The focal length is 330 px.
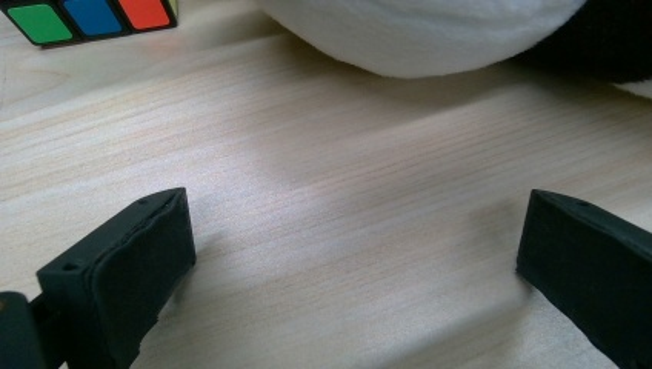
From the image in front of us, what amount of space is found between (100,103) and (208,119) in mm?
42

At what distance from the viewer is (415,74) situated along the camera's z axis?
3.92 inches

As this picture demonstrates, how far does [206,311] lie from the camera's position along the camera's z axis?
0.091m

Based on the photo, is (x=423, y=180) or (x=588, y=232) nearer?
(x=588, y=232)

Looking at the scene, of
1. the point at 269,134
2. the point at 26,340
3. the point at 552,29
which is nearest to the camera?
the point at 26,340

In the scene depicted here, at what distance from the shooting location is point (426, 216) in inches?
4.03

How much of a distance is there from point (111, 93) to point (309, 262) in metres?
0.099

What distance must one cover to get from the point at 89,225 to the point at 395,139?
101mm

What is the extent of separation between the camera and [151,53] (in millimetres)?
133

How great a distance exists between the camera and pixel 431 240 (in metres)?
0.099

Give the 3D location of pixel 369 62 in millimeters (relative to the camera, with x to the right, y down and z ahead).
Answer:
(13, -36, 98)

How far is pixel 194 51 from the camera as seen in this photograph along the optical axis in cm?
13.3

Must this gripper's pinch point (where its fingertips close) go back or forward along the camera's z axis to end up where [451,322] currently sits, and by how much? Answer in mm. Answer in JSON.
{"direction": "back", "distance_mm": 24}

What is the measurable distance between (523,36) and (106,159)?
5.15 inches

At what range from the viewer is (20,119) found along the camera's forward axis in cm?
11.9

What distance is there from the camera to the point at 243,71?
0.129m

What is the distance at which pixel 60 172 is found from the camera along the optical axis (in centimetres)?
11.0

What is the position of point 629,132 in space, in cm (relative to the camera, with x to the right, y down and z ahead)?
(10.6, -1.8, 11.5)

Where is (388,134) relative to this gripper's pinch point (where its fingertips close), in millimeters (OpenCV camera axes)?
(12, -25, 2)

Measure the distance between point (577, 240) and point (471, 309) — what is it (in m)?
0.034

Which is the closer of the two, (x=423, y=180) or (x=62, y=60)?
(x=423, y=180)

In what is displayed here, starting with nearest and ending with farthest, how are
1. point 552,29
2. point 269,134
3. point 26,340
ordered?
point 26,340, point 552,29, point 269,134

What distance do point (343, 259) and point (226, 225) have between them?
3.7cm

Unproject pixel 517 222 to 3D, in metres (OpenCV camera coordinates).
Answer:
(0.058, 0.011, 0.101)

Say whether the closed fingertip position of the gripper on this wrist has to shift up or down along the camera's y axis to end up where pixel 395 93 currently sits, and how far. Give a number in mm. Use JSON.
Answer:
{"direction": "up", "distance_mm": 41}

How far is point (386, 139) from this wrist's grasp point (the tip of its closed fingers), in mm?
26

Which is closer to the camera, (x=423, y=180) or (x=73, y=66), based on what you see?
(x=423, y=180)
